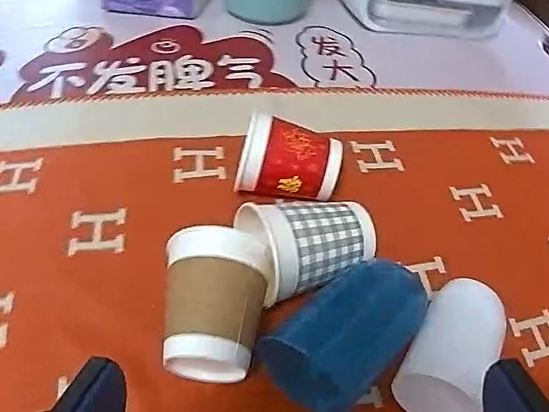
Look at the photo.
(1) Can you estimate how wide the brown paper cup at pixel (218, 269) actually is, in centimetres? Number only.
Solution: 6.0
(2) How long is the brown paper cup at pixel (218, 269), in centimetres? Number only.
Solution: 10.1
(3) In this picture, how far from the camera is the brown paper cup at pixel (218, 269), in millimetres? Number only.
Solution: 302
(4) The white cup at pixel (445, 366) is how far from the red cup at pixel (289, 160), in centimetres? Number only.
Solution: 20.0
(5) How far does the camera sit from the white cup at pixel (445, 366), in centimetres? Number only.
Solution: 28.3
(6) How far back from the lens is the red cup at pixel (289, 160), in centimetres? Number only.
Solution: 39.0
